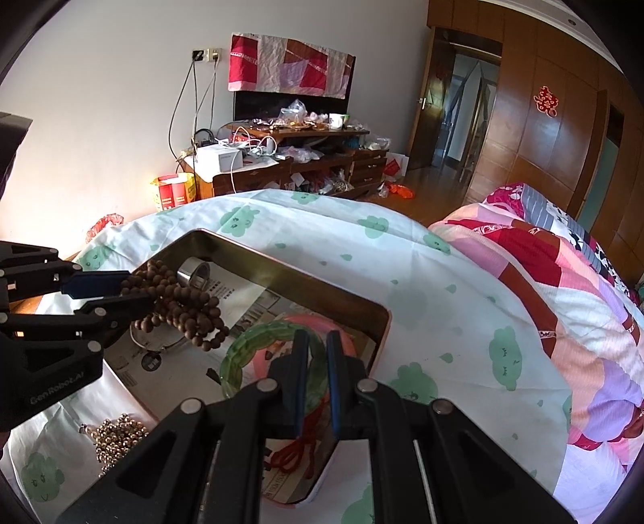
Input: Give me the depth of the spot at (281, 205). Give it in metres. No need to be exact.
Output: 0.34
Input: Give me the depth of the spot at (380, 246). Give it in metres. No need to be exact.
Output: 0.30
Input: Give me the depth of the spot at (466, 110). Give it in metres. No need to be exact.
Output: 3.14
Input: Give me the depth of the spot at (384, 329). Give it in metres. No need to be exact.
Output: 0.17
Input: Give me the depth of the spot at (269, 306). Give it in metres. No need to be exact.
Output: 0.22
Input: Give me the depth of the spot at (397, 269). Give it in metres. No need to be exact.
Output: 0.27
